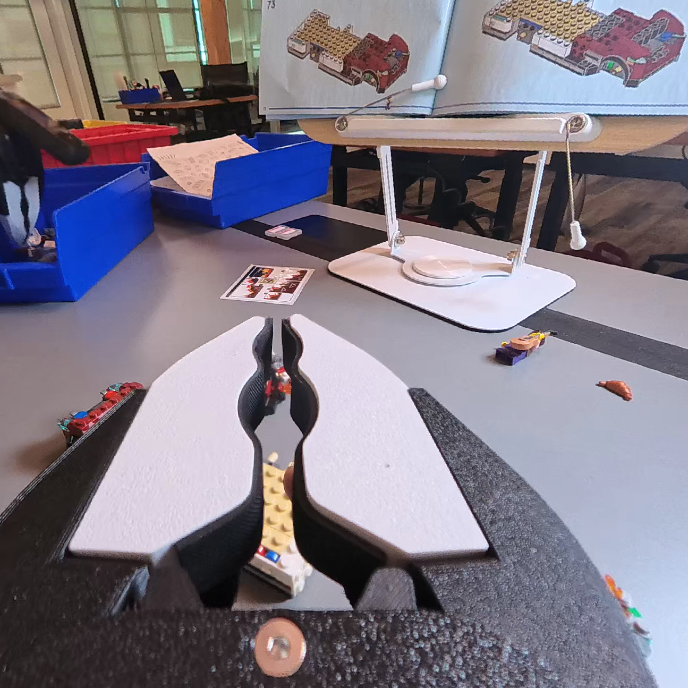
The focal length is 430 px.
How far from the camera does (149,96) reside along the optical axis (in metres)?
3.458

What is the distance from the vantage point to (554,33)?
1.082 feet

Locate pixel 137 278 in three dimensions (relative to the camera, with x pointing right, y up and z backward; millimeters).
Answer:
(-260, 83, -501)

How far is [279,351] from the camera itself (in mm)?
364

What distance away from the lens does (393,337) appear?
0.387 metres

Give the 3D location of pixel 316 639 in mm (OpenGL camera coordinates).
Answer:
(-4, -35, -50)

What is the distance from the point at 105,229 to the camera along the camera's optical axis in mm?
498

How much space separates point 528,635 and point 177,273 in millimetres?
524

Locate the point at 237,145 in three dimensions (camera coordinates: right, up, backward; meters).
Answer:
(-0.212, 0.387, -0.812)

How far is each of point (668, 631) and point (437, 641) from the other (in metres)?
0.203

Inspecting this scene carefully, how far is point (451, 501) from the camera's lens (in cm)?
7.4

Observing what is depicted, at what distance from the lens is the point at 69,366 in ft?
1.109

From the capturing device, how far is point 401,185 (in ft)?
8.063

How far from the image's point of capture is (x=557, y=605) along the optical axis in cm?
6.2

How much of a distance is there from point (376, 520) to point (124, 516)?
4.0cm

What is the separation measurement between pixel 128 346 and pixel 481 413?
0.984ft
